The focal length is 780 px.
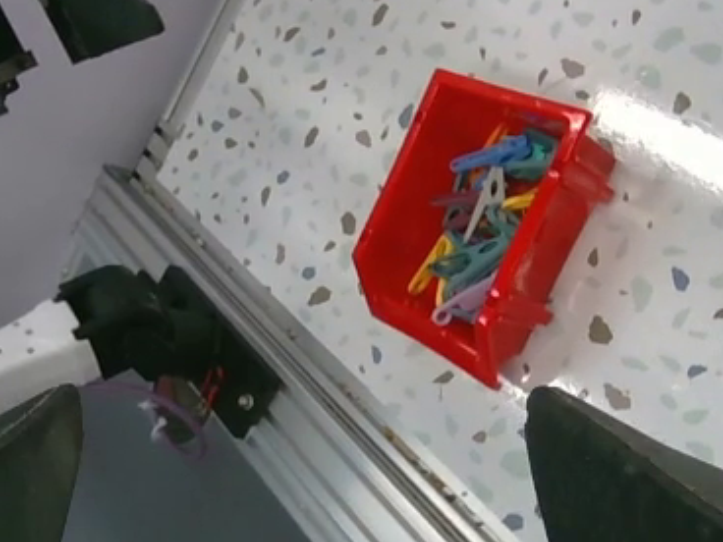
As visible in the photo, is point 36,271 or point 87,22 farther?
point 36,271

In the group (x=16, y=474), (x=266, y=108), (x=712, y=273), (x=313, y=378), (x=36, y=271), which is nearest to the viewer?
(x=16, y=474)

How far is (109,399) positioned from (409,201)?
1.483ft

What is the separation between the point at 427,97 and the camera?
1.739ft

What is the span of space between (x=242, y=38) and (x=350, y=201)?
9.69 inches

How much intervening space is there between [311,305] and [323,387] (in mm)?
74

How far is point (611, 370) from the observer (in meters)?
0.503

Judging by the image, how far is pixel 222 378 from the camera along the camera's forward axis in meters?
0.703

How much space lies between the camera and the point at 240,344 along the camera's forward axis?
695 millimetres

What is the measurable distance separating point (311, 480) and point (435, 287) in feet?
0.632

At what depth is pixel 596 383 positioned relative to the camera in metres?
0.506

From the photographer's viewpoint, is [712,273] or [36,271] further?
[36,271]

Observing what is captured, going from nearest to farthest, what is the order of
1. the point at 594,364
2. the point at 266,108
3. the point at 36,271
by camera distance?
the point at 594,364 < the point at 266,108 < the point at 36,271

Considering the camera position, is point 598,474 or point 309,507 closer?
point 598,474

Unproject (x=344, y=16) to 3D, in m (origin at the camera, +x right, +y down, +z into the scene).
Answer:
(-0.016, -0.228, 0.705)

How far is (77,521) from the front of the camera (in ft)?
2.698

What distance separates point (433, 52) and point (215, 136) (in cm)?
26.1

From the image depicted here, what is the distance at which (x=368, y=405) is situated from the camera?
2.017 ft

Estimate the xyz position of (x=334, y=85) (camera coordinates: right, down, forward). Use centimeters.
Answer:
(-2.4, -16.5, 69.7)

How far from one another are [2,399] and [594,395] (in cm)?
43.1

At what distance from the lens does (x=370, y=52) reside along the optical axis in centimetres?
67.8

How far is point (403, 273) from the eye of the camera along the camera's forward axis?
22.86 inches

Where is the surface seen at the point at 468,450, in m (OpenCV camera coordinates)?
(0.076, 0.129, 0.554)
